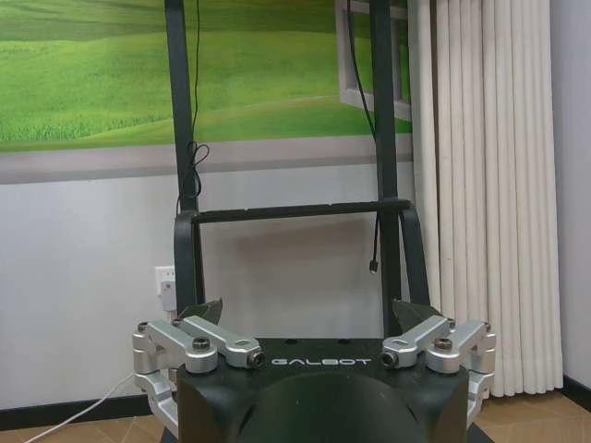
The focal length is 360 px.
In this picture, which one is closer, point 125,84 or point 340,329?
point 125,84

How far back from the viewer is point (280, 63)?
1006mm

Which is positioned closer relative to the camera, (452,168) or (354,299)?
(452,168)

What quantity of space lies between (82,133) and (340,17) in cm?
78.2

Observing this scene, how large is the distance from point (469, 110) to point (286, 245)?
1.996ft

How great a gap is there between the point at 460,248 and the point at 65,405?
1.177 meters

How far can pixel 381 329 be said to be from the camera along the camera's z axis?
1102mm

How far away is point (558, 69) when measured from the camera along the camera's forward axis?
95.6 centimetres

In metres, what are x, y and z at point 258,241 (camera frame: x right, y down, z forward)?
(-0.095, 0.048, 1.038)

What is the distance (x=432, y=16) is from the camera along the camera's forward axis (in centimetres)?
92.9

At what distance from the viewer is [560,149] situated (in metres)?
0.970

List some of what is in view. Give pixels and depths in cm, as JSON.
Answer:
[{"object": "pale curtain", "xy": [485, 185], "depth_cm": 95.2}]

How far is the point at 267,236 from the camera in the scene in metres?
1.040

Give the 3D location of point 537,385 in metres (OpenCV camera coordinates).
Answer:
(0.679, 0.443, 0.982)

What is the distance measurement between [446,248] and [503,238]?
16.3 cm

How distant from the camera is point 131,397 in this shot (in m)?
1.031

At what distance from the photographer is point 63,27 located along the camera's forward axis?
3.086 ft

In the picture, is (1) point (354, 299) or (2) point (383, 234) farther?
(1) point (354, 299)
